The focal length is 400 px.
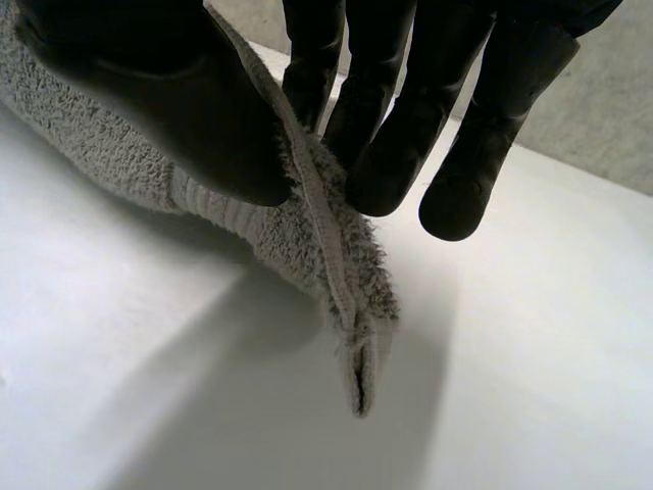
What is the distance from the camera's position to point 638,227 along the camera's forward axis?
488 mm

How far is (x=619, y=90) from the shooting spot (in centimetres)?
54.6

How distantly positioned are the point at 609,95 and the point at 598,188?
130 millimetres

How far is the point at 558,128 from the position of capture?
591mm

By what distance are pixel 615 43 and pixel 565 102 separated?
0.283ft

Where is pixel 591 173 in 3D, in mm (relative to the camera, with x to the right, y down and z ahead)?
(405, -103, 600)

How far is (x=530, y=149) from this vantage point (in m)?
0.595

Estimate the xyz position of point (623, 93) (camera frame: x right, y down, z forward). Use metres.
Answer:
(0.413, -0.203, 0.546)

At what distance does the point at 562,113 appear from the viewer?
58.2cm

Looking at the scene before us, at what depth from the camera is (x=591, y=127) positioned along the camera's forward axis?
0.576 metres

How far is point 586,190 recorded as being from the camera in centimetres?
53.4

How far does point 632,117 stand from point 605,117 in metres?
0.031

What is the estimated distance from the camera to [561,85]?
56.8cm

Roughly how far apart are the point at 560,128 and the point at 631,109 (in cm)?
8.5

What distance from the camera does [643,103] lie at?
543 millimetres

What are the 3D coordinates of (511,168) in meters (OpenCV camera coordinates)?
(0.247, -0.095, 0.523)

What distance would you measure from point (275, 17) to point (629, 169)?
60.0cm

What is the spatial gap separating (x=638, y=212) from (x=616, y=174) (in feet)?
0.311
